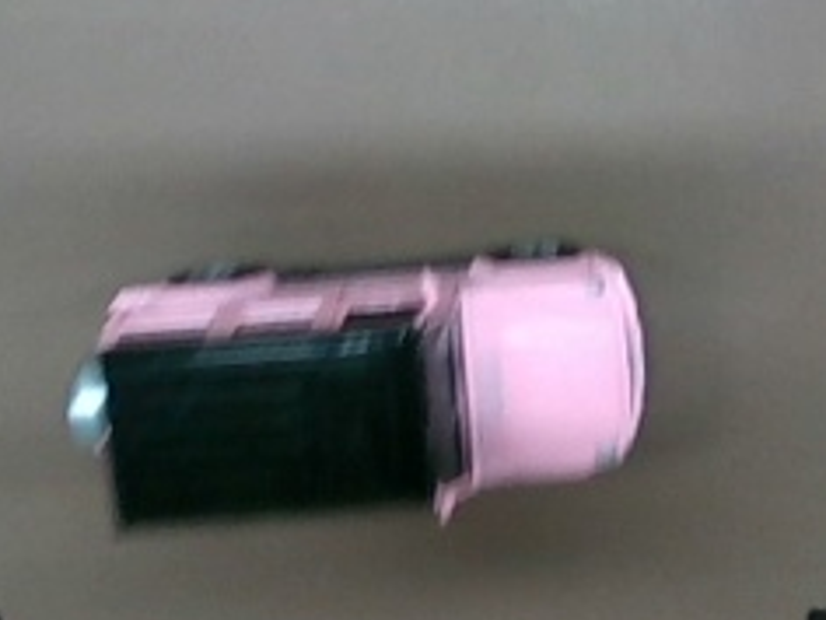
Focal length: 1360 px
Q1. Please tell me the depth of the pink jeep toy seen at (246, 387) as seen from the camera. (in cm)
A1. 29.4cm

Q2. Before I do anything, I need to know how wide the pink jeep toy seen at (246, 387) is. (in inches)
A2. 2.1in

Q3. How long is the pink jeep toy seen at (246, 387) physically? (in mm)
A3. 130mm

